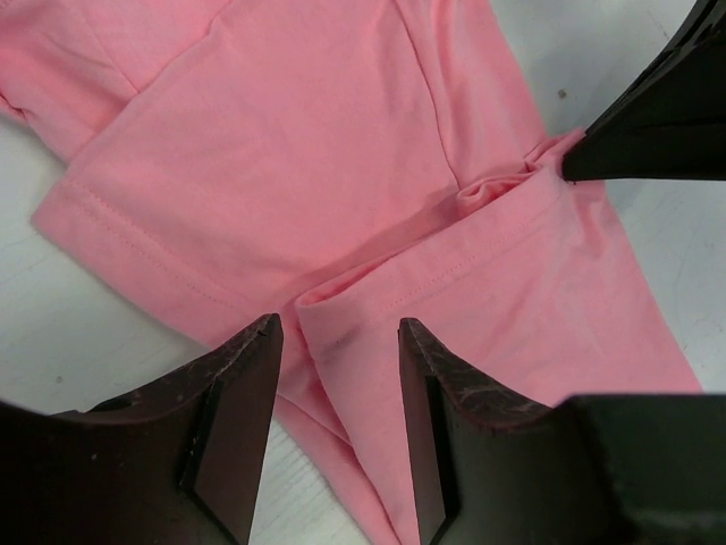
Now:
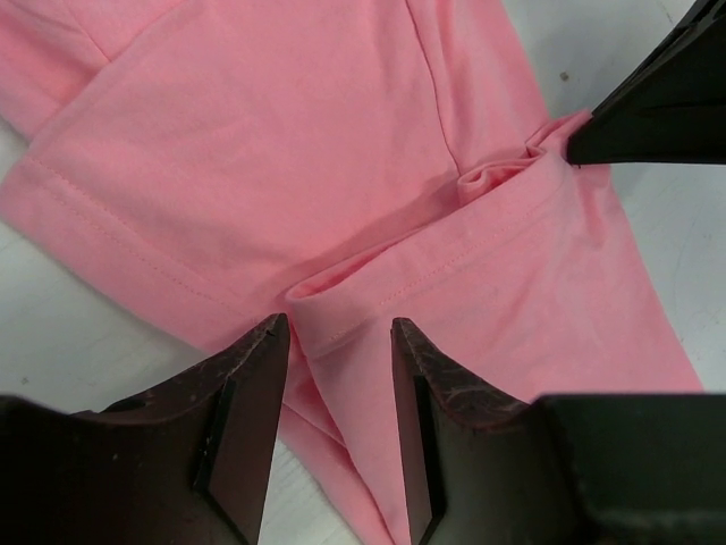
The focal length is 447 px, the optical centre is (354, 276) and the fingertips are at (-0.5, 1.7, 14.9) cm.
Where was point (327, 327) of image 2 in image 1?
[332, 332]
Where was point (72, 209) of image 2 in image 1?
[103, 224]
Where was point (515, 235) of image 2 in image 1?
[512, 246]
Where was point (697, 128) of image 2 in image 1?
[687, 144]
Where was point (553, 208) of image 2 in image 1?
[549, 220]
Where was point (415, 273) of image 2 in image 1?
[415, 281]
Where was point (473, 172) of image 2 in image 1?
[472, 186]
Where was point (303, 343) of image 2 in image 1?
[310, 346]
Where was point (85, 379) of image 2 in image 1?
[112, 379]
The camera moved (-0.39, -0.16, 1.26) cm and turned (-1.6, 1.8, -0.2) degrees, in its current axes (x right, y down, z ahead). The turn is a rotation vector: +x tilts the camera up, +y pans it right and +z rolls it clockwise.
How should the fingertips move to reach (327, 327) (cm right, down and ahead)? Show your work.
In image 1: (332, 332)
Lens distortion: small
Corrected for the turn = (332, 332) rotated by (1.6, -1.8, 0.2) degrees = (318, 319)
Parallax in x = 318 - 327 = -9 px, too small to triangulate
Estimated depth ≈ 15.8 cm
Right of the camera = (x - centre x) × depth / focal length = (327 - 354) × 15.8 / 447 = -1.0 cm
Down from the camera = (y - centre y) × depth / focal length = (327 - 276) × 15.8 / 447 = 1.8 cm
From the fingertips = (right, down, depth) - fingertips = (-1.0, 1.8, 15.8) - (-0.5, 1.7, 14.9) = (-0.5, 0.1, 0.9) cm
Would the fingertips close on that exact spot? yes
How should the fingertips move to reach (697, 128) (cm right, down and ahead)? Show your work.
In image 1: (687, 144)
Lens distortion: small
Corrected for the turn = (687, 144) rotated by (1.6, -1.8, 0.2) degrees = (669, 135)
Parallax in x = 669 - 697 = -28 px
Pixels from centre = 669 - 354 = 315 px
Depth = (focal length × move right - pixels from centre × move ahead) / parallax = (447 × (-0.39) - 315 × 1.26) / (-28) = (-174.33 - 396.9) / (-28) = -571.23 / (-28) = 20.4 cm
Right of the camera ≈ 15.9 cm
Down from the camera ≈ -6.8 cm
From the fingertips = (right, down, depth) - fingertips = (15.9, -6.8, 20.4) - (-0.5, 1.7, 14.9) = (16.4, -8.5, 5.5) cm
Would the fingertips close on that exact spot? no
